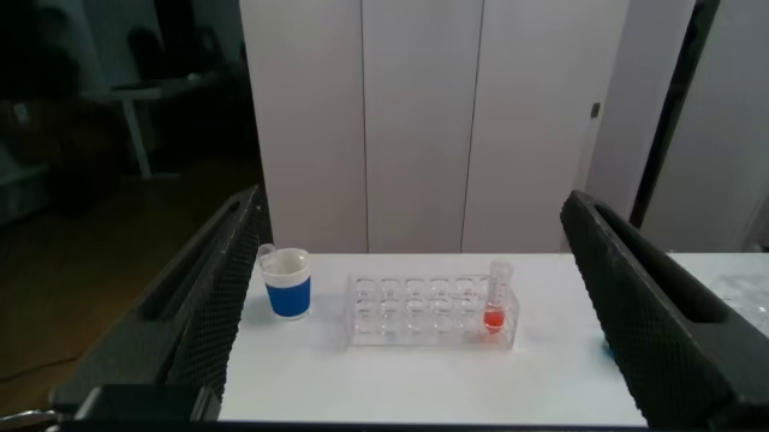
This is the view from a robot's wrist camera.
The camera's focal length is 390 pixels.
**Question:** Confirm or deny: the blue paper cup at (284, 263) is wider than 89mm. Answer yes or no.
**Answer:** no

**Question:** Compute the real length of the blue paper cup at (284, 263).
**Answer:** approximately 105mm

